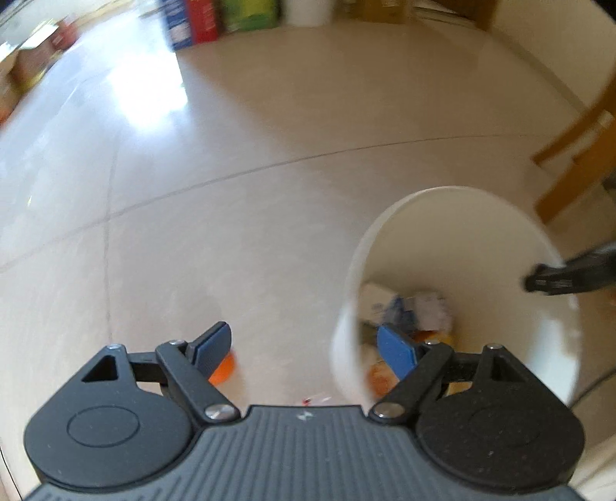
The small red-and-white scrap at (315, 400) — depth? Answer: 38.7 centimetres
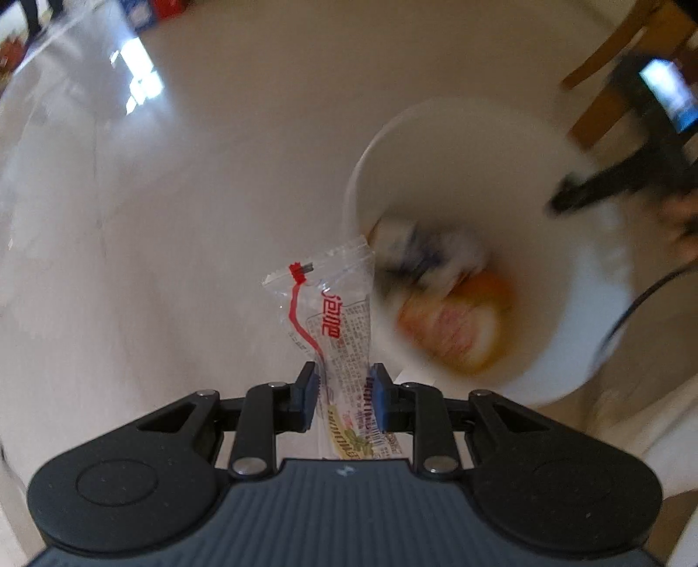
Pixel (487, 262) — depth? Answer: 40.2 centimetres
